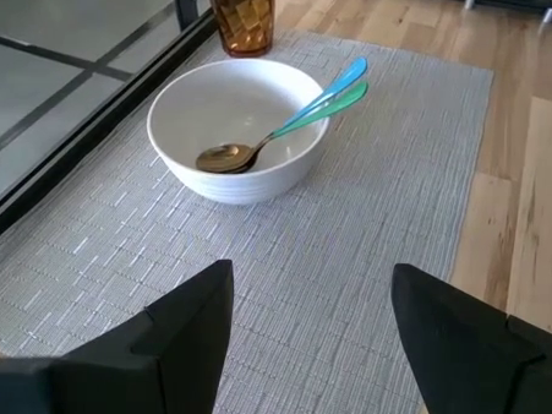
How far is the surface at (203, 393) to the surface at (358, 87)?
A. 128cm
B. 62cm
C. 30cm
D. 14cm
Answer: C.
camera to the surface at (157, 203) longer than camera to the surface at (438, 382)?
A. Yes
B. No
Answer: A.
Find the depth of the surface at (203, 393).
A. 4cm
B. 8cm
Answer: B.
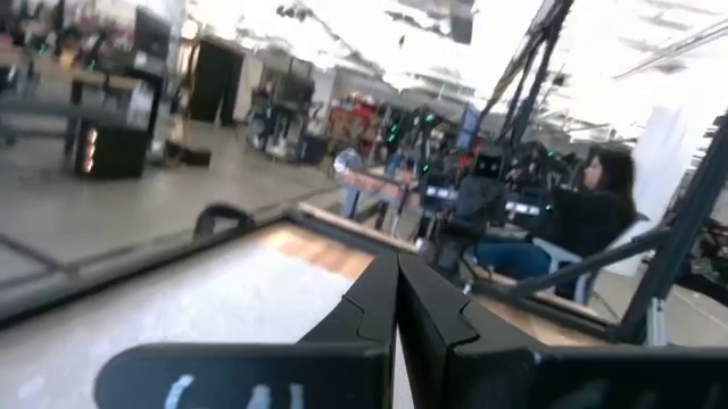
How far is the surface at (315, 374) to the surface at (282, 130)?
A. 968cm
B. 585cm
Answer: B.
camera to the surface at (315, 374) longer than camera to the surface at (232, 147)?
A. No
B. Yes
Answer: A.
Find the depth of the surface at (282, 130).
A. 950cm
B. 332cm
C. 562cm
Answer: C.
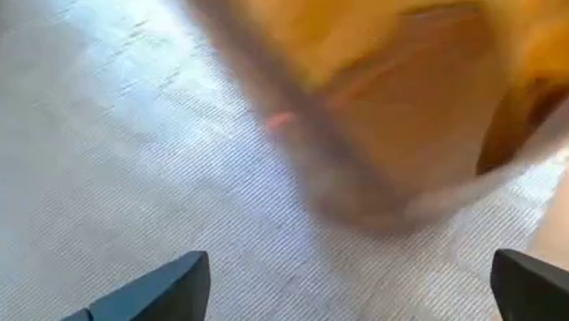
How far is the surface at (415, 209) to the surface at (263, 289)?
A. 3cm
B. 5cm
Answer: B.
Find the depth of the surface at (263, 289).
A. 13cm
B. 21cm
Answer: A.
